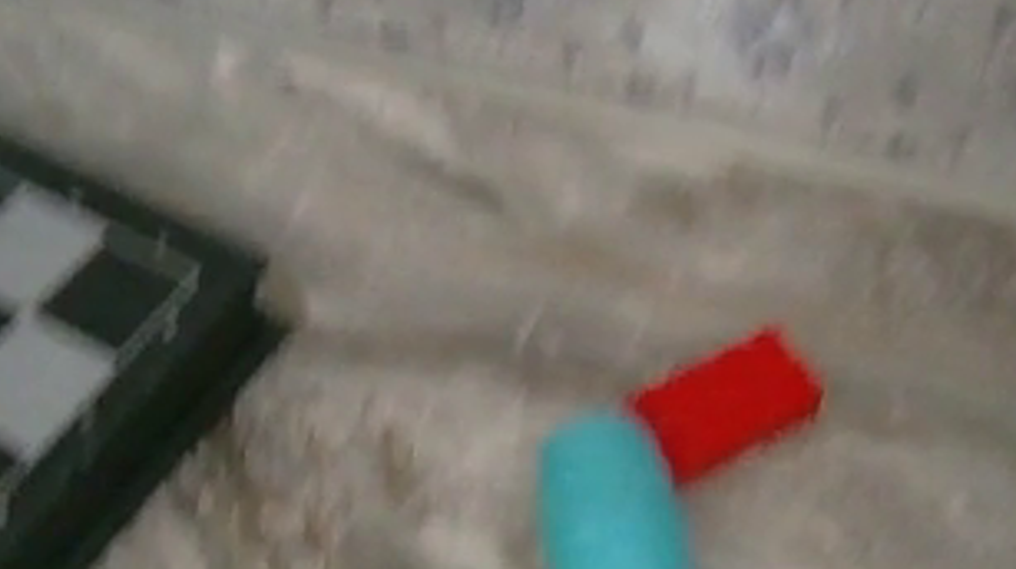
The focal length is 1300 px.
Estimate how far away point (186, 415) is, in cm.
44.1
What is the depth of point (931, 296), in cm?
48.5
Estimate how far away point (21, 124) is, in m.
0.534
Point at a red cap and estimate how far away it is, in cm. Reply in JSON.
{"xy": [726, 398], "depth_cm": 43.2}
